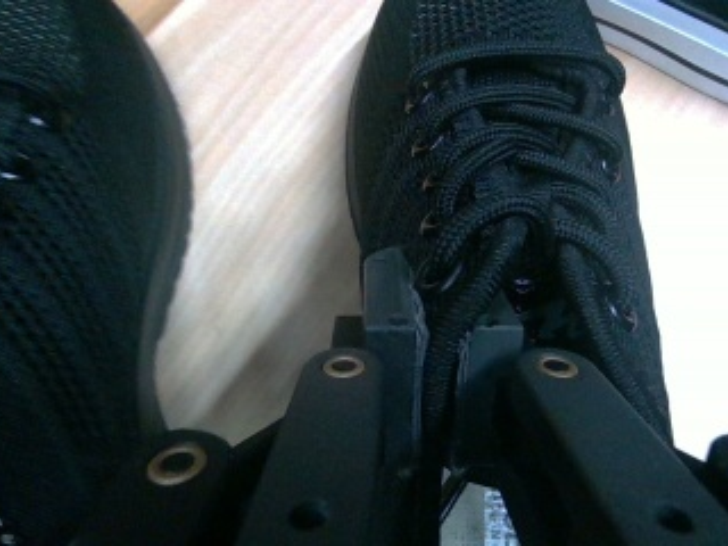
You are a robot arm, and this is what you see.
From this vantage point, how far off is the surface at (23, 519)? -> About 10.0 centimetres from the camera.
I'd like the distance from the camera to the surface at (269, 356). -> The depth is 18.6 centimetres.
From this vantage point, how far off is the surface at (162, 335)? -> Roughly 18.9 centimetres.
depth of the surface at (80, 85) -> Roughly 15.0 centimetres from the viewpoint.
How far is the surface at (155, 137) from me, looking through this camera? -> The surface at (155, 137) sits about 17.6 centimetres away.
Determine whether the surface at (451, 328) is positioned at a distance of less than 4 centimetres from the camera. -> No
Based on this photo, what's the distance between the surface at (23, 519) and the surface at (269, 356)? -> They're about 9.4 centimetres apart.
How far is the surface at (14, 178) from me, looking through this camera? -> The surface at (14, 178) sits about 12.2 centimetres away.
